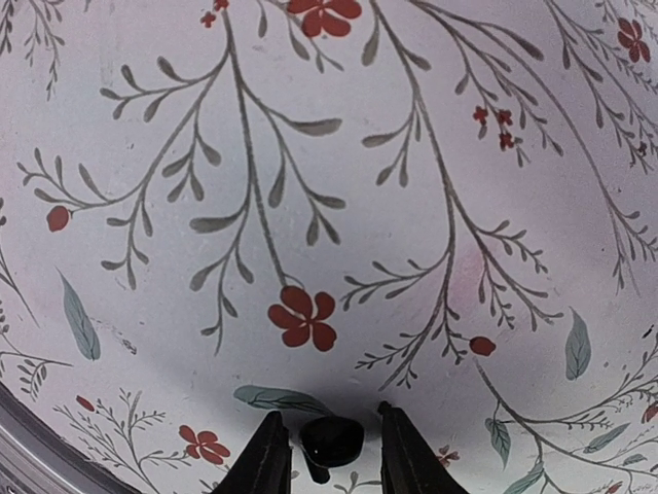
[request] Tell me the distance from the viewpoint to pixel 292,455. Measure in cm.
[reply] Approx. 9.9 centimetres.
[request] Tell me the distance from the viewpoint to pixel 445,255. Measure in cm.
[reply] Approx. 8.0 centimetres.
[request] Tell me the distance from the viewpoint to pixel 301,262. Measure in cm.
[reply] Approx. 8.2 centimetres.
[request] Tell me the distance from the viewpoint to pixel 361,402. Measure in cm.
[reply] Approx. 9.2 centimetres.
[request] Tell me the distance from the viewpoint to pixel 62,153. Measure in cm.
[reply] Approx. 7.6 centimetres.
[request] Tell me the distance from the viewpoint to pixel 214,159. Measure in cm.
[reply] Approx. 7.6 centimetres.
